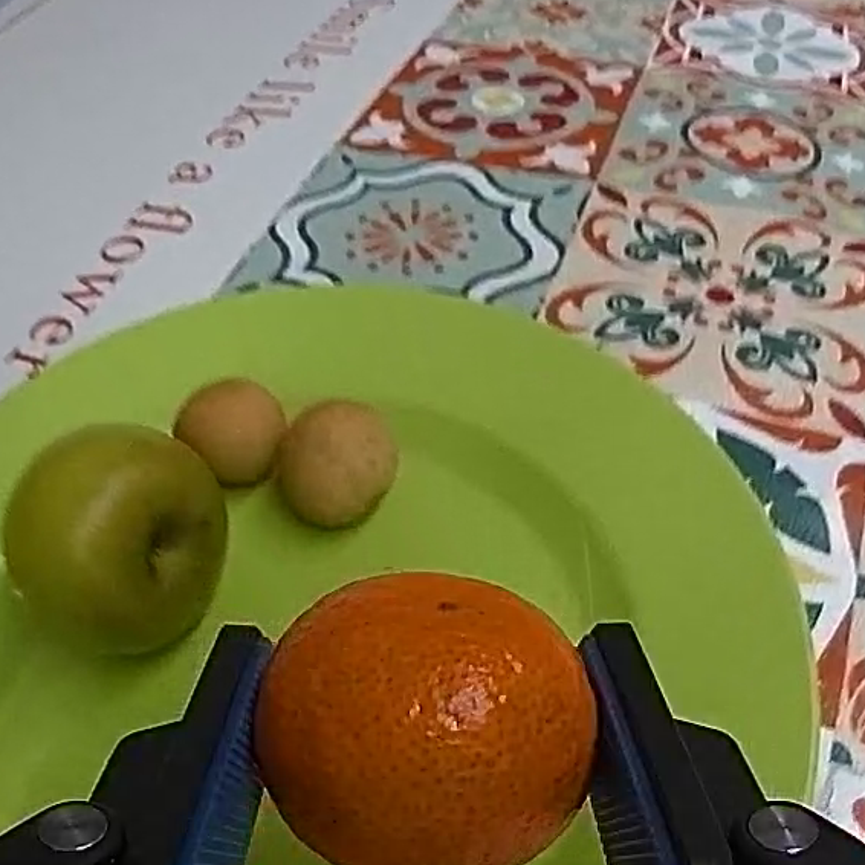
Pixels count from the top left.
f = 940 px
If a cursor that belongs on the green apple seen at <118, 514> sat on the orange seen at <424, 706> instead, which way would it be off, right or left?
Right.
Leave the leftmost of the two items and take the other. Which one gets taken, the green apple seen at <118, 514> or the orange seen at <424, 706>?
The orange.
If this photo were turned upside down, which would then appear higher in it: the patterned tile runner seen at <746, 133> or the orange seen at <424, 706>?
The orange.
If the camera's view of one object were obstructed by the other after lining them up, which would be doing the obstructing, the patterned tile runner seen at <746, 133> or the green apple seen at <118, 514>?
The green apple.
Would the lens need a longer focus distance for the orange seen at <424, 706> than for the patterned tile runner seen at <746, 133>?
No.
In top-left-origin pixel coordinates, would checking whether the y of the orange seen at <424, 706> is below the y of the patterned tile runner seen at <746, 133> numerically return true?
No.
